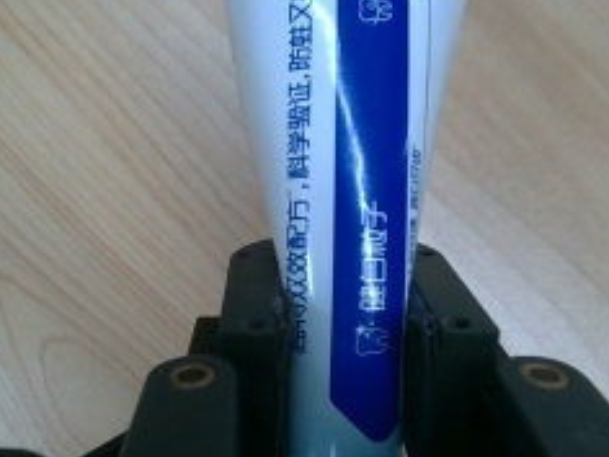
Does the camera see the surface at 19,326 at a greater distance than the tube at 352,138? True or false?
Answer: true
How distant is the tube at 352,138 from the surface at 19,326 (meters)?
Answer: approximately 0.143 m
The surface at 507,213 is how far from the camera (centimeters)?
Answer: approximately 18.0 cm
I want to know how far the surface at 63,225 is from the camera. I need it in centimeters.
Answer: approximately 18.2 cm
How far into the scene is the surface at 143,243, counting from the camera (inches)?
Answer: approximately 7.1 in
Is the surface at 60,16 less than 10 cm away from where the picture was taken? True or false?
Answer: false
